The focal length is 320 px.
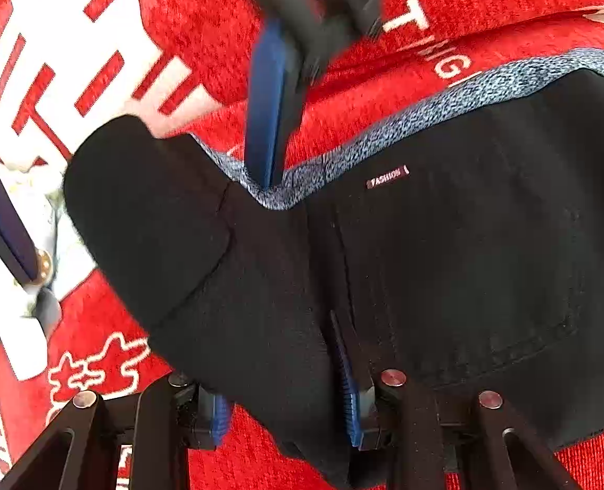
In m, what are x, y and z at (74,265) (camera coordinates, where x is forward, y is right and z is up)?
(0.305, -0.261, -0.027)

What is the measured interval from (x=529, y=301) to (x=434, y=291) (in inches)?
2.16

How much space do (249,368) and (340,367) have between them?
2.9 centimetres

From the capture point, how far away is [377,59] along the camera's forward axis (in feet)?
0.777

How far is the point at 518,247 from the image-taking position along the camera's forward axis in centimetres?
15.0

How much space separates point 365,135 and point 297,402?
0.636 feet

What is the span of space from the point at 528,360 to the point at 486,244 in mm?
69

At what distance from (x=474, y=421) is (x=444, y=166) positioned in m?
0.164

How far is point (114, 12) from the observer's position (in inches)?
7.49

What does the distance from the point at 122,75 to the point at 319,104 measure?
0.624 ft

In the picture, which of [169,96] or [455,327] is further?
[169,96]

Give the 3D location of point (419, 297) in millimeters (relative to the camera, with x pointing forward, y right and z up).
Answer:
(168, 64, -29)

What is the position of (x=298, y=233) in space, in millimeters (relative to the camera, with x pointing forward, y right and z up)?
(212, -2, 8)

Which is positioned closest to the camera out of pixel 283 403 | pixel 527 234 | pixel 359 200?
pixel 283 403

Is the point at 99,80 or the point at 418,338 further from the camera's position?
the point at 99,80

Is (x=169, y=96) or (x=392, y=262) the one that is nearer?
(x=392, y=262)

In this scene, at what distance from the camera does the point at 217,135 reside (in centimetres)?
29.6

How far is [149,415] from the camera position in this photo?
2.38 inches

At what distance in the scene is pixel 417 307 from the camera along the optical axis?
0.166 metres

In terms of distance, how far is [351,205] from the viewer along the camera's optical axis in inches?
8.13

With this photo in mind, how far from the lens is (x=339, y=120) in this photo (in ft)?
0.800

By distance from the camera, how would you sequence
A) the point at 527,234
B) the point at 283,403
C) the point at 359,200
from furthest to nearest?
the point at 359,200 > the point at 527,234 > the point at 283,403

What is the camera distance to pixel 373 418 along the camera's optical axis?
6.9cm
